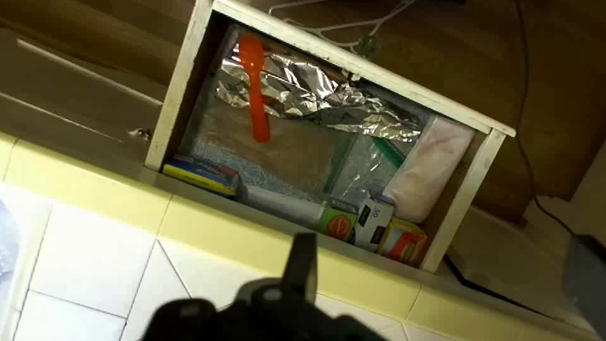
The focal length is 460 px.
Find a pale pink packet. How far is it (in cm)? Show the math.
Pixel: (432, 164)
Endpoints: (407, 157), (448, 181)
Apparent size = √((448 - 407)² + (181 - 157)²) = 48 px
True size ≈ 7.2 cm
Distance from the camera = focal length × true size / apparent size = 460 × 7.2 / 48 = 69.0 cm
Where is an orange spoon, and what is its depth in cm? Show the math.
Pixel: (257, 107)
Endpoints: (250, 34), (256, 140)
Apparent size = √((256 - 250)² + (140 - 34)²) = 106 px
True size ≈ 14.6 cm
Distance from the camera = focal length × true size / apparent size = 460 × 14.6 / 106 = 63.4 cm
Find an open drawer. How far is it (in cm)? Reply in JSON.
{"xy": [435, 102], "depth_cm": 60.5}
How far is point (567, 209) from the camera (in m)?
1.50
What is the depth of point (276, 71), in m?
0.64
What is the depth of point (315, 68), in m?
0.65
